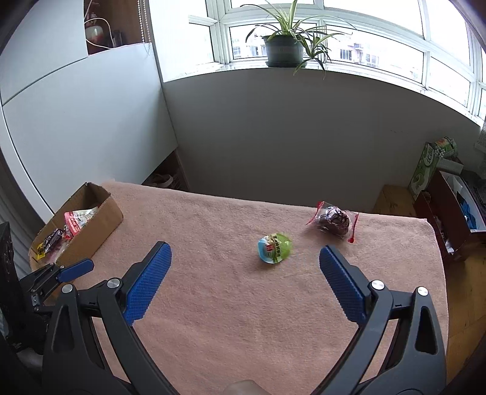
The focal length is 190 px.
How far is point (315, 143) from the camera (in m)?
0.65
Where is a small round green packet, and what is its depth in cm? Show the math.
Location: (275, 247)
Edges: (272, 233), (277, 263)
Span in pixels = √((277 − 272)² + (263 − 233)²) = 30 px
Physical span ≈ 4.1 cm
Depth = focal length × physical span ÷ span in pixels = 190 × 4.1 ÷ 30 = 26.0 cm
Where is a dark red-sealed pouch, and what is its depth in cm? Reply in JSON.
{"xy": [333, 220], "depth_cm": 24.2}
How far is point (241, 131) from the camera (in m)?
0.71
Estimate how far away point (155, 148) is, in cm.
70.3
